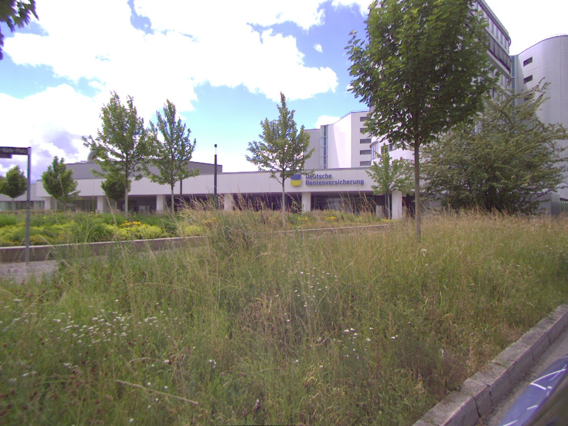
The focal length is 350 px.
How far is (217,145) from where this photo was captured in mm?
27232

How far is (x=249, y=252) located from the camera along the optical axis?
476 cm

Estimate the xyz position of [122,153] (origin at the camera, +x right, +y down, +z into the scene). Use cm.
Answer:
(-796, -282, 1679)

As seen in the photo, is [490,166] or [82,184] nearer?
[490,166]

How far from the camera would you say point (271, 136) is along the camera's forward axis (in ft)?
59.6

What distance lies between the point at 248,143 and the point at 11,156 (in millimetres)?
10875

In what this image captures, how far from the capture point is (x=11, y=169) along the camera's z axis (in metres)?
32.4

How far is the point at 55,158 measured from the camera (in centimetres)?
3047

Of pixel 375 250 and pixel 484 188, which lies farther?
pixel 484 188

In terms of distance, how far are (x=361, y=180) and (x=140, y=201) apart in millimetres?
35023

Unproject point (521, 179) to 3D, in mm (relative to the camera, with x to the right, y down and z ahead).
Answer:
(8829, -1202, 13848)

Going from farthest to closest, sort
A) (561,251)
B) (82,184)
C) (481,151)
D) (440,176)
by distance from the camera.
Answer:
1. (82,184)
2. (440,176)
3. (481,151)
4. (561,251)

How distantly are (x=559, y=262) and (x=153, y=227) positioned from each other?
11.2m

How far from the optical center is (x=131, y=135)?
16.3m

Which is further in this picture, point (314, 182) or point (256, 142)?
point (314, 182)

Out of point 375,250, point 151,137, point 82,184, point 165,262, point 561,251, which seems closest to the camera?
point 375,250

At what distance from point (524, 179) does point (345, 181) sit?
83.5ft

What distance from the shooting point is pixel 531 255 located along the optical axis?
6948mm

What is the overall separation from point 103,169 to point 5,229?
6423 millimetres

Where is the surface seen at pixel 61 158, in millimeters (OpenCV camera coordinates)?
(-20530, -4864, 31008)

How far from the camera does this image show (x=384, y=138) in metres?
9.10

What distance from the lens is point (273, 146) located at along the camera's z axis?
734 inches

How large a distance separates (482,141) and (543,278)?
9.85 m
